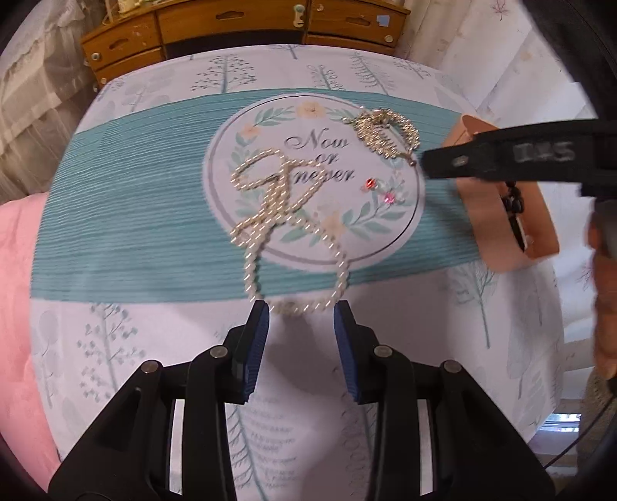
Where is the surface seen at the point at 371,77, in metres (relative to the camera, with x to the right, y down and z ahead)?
(0.099, -0.241, 0.274)

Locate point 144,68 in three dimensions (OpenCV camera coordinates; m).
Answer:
(-0.276, -0.305, 0.256)

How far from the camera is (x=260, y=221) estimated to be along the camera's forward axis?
172 millimetres

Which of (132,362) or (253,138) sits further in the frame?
(253,138)

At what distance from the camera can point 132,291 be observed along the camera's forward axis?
0.468 ft

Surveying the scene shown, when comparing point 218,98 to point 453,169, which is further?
point 218,98

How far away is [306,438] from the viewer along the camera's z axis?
0.12 m

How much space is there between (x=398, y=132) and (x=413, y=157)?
0.04 meters

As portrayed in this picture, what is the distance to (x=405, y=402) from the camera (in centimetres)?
5.2

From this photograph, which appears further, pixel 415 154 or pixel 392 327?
pixel 415 154

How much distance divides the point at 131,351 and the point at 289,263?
5.45 inches

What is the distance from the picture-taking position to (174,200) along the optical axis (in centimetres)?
17.2

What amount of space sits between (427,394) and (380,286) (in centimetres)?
10.5

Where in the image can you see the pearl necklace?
(278, 200)

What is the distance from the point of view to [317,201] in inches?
7.26

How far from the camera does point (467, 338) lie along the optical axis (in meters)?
0.15

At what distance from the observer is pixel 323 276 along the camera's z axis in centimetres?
16.3

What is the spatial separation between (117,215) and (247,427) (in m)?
0.20
